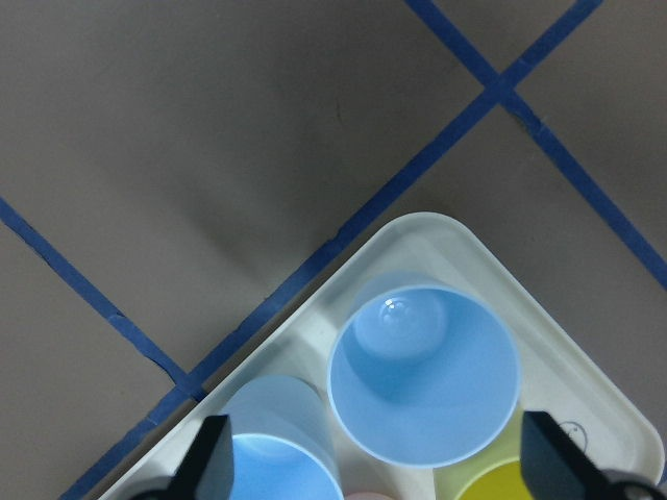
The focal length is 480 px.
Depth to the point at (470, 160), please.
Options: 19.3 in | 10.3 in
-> 10.3 in
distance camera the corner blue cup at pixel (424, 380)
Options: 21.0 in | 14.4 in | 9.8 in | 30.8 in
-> 9.8 in
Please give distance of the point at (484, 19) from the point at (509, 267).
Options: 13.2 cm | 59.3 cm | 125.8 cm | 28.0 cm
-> 13.2 cm
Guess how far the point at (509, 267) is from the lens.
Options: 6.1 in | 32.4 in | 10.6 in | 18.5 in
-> 10.6 in
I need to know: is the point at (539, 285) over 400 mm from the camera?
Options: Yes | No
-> No
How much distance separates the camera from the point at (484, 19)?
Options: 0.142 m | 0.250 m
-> 0.250 m
